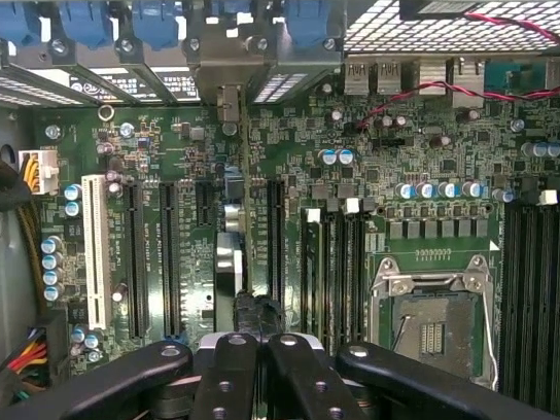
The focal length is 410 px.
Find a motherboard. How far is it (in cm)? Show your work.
Location: (366, 221)
Endpoints: (43, 217), (557, 235)
Size in the image = √((557 - 43)² + (235 - 217)²) = 514 px
True size ≈ 30.5 cm
Distance from the camera = focal length · true size / size in the image = 410 · 30.5 / 514 = 24.3 cm
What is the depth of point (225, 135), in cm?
23.3
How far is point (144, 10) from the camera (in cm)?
10.7
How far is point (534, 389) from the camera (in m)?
0.249
